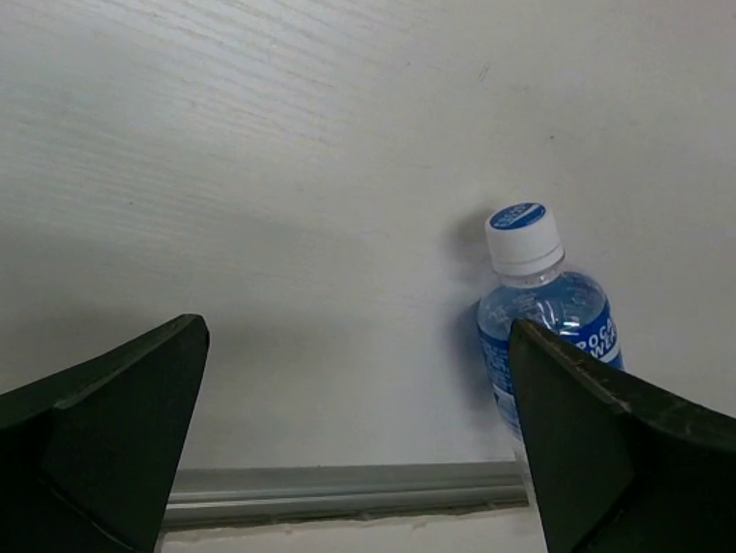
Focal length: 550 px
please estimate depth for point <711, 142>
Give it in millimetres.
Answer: 315
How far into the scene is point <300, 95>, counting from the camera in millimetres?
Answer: 211
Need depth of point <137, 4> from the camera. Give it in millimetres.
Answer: 180
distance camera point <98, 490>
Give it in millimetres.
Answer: 95
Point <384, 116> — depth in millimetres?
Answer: 228
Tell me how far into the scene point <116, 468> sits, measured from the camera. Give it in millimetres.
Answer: 102
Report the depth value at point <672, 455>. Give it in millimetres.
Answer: 67
